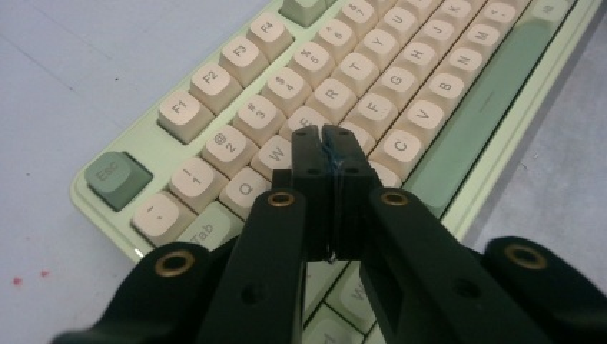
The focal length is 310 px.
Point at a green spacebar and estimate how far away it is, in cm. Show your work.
Position in the image: (437, 177)
Endpoints: (462, 100), (497, 125)
Apparent span = √((497 − 462)² + (125 − 100)²) = 43 px
Real span ≈ 1.8 cm
Distance from the camera = focal length × real span ÷ apparent span = 310 × 1.8 ÷ 43 = 13.0 cm
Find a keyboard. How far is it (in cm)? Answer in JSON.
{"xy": [428, 73], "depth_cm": 14.7}
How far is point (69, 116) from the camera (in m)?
0.18
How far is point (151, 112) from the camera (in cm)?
14.1
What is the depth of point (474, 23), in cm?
15.5
